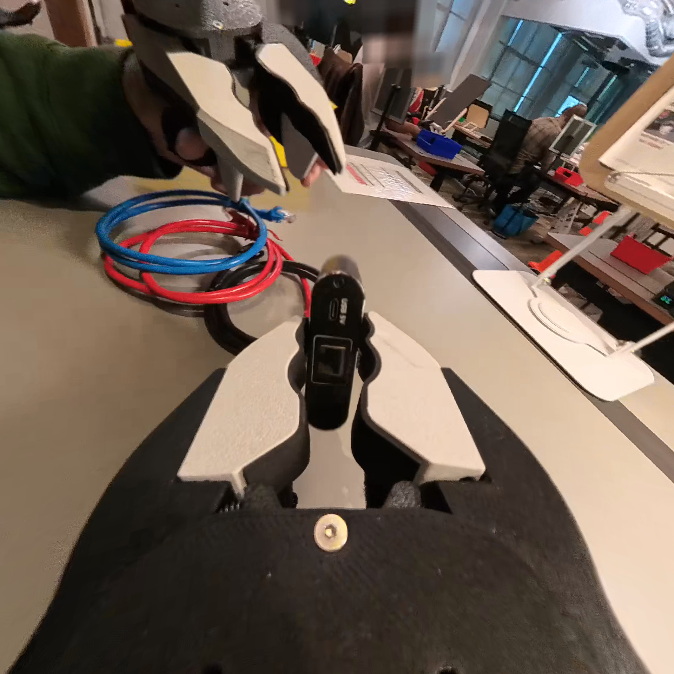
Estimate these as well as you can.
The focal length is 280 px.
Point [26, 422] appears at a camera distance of 5.8 inches.
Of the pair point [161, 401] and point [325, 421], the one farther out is point [161, 401].
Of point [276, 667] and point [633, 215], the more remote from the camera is point [633, 215].
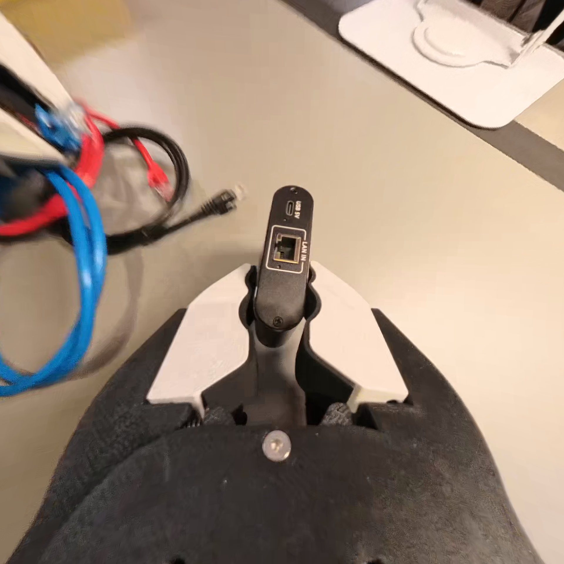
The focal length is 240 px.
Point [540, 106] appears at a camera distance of 9.7 inches.
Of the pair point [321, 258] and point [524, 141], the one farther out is point [524, 141].
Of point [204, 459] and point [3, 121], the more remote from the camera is point [3, 121].
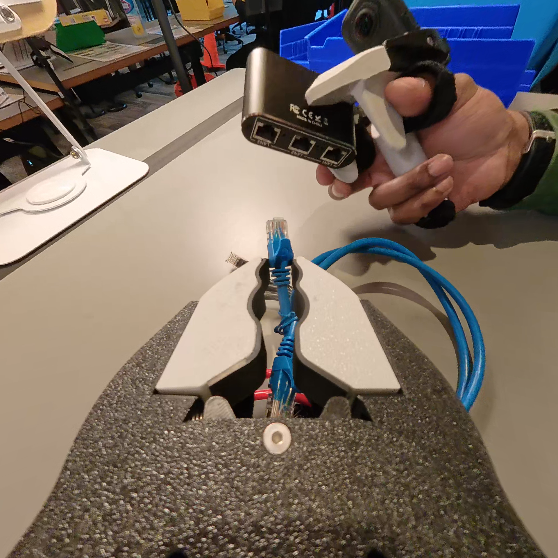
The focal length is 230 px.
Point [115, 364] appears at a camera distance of 7.5 inches.
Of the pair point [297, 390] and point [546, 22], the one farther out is point [546, 22].
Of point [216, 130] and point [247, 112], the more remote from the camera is point [216, 130].
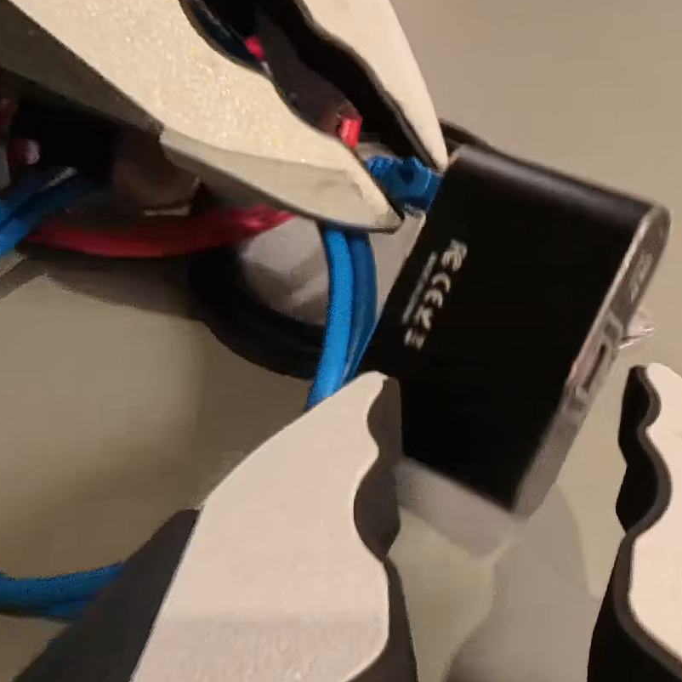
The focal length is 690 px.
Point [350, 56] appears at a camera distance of 6.9 inches.
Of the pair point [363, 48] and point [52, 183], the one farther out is point [52, 183].
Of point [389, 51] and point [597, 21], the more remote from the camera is point [597, 21].
